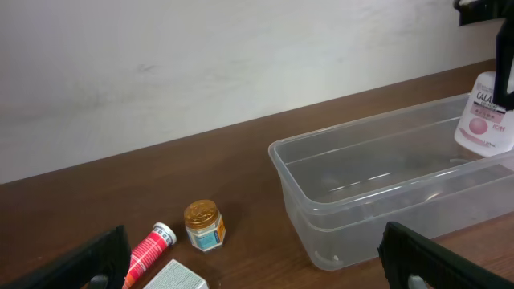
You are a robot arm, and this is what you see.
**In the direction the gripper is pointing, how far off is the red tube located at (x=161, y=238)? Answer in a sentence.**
In the gripper's forward direction, the gap from the tips to the red tube located at (x=161, y=238) measures 157 millimetres.

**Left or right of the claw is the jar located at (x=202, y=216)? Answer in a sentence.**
The lateral correction needed for the jar located at (x=202, y=216) is to the left.

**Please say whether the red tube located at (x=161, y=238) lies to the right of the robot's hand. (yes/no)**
No.

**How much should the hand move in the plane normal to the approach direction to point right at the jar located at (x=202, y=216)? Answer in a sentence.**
In gripper coordinates, pointing the fingers straight at the jar located at (x=202, y=216) calls for a shift of 62 millimetres left and 130 millimetres down.

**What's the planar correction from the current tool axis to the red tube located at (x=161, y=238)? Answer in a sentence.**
In the tool frame, pointing the fingers straight at the red tube located at (x=161, y=238) calls for a shift of 114 millimetres left and 162 millimetres down.

